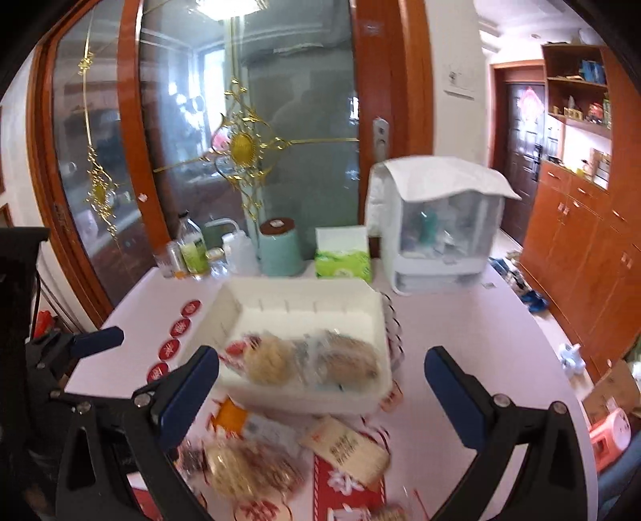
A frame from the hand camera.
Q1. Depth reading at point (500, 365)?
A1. 353 mm

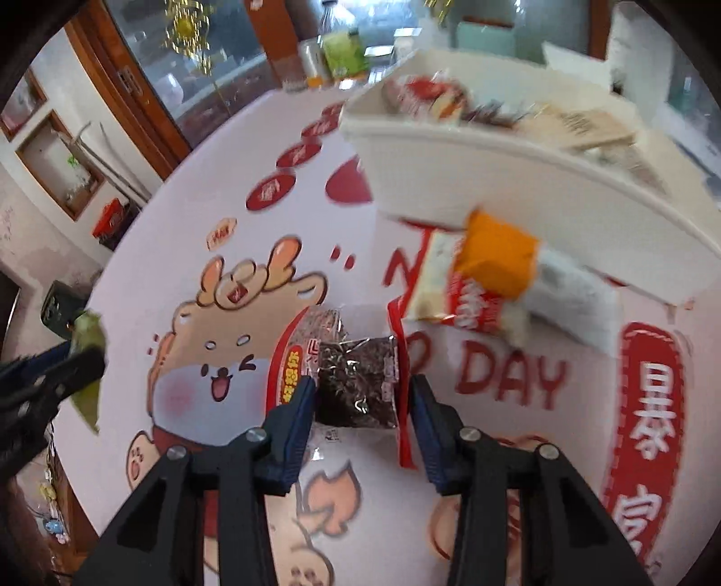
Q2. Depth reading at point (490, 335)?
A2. 150 mm

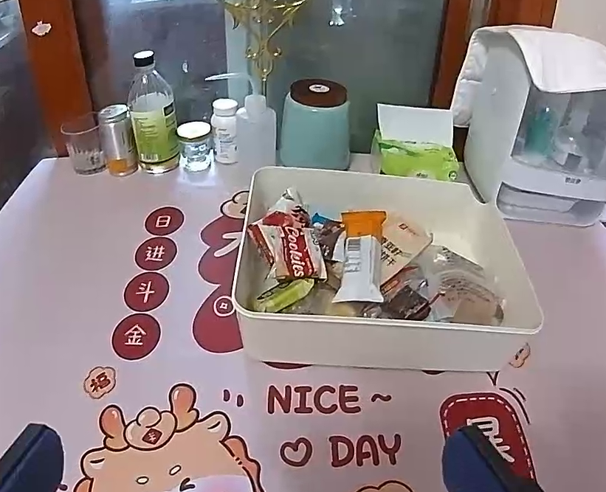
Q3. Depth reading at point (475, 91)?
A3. 669 mm

